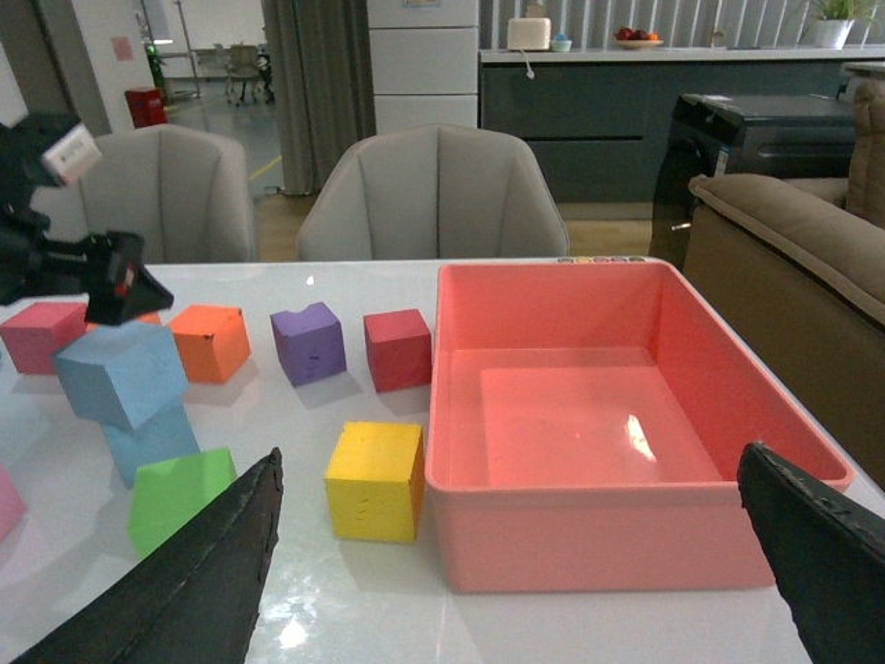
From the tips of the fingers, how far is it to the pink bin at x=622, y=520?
25.3 cm in a straight line.

